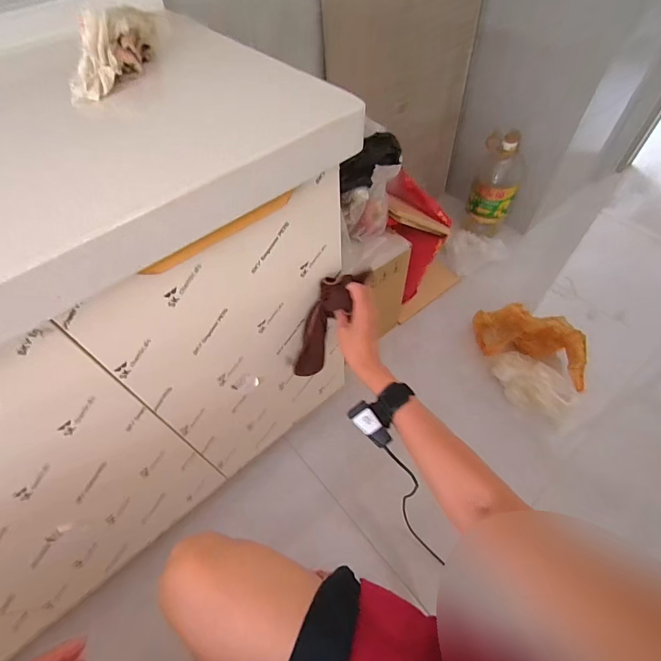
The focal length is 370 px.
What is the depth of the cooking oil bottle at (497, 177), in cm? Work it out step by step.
Edges: (514, 130), (480, 234)
Physical size ≈ 38.3 cm
Apparent size = √((514 − 480)² + (234 − 130)²) = 109 px
Distance from the camera = focal length × physical size ÷ apparent size = 370 × 38.3 ÷ 109 = 130.0 cm
